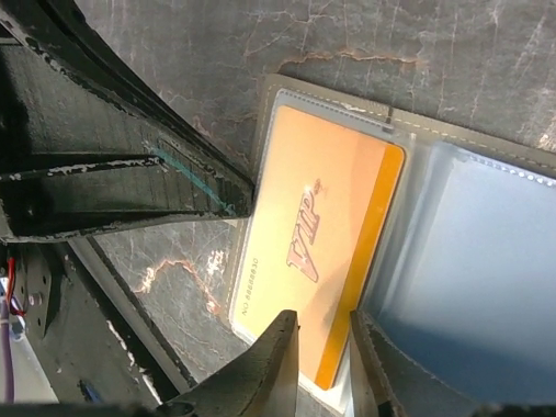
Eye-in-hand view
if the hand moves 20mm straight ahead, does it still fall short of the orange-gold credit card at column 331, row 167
yes

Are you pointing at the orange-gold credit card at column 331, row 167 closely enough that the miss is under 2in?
yes

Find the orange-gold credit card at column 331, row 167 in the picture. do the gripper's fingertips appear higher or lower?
lower

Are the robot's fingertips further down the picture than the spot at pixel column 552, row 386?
no

